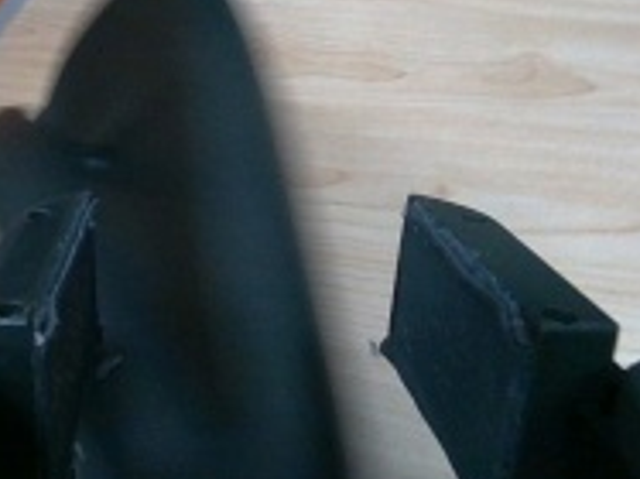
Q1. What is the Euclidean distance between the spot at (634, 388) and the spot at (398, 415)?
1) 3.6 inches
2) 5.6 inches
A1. 2

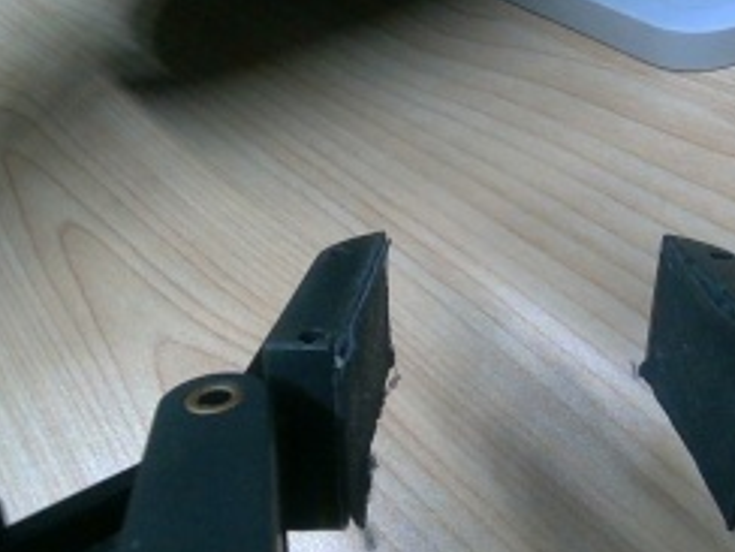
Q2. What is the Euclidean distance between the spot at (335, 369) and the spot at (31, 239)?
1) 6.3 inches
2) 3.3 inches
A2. 1

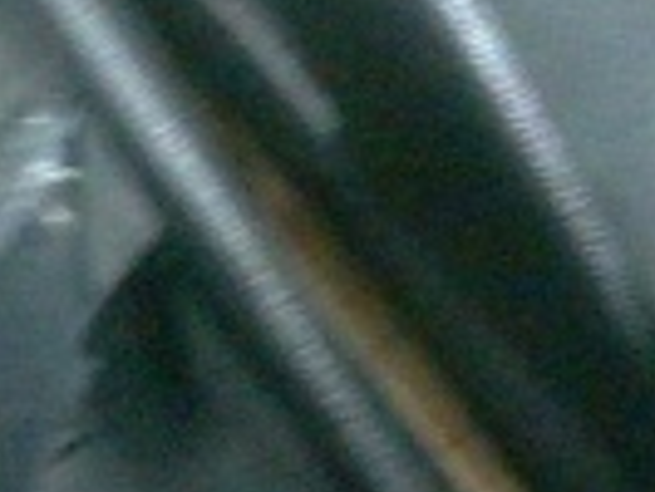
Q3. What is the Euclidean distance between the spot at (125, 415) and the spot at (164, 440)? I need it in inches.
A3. 0.2 inches

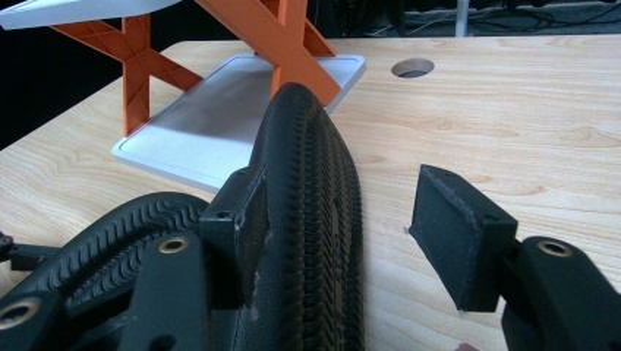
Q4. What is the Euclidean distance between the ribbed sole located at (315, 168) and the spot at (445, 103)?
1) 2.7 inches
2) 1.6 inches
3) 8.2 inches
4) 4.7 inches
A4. 3

